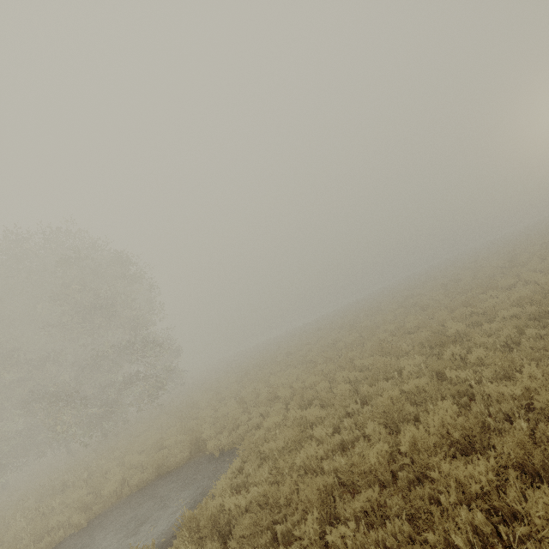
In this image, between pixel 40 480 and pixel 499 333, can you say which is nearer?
pixel 499 333

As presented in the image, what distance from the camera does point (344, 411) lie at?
25.7ft

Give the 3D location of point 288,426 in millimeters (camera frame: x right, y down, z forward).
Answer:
(446, 4797, 8648)

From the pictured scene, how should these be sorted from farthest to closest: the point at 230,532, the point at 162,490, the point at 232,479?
1. the point at 162,490
2. the point at 232,479
3. the point at 230,532

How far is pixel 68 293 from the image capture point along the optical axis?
17969 mm

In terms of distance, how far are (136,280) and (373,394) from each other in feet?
64.1

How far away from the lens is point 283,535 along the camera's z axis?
4742mm

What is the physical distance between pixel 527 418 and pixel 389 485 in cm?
285

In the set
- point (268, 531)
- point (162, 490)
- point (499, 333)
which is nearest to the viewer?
point (268, 531)

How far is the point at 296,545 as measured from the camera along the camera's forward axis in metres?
4.32

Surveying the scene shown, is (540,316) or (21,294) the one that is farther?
(21,294)

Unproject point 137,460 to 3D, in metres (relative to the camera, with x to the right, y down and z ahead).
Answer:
(-5.76, 7.81, 11.55)

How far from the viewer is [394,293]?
102ft

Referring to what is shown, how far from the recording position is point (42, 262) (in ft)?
67.7

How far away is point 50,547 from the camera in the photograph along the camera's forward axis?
825cm

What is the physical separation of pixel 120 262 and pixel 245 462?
19825mm

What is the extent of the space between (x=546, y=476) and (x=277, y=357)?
20311mm

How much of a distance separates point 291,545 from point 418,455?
2663 mm

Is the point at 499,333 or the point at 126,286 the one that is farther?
the point at 126,286

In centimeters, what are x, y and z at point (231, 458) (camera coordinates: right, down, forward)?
(-143, 606, 904)

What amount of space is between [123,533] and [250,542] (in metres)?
5.19

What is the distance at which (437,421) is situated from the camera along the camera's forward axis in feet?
16.8
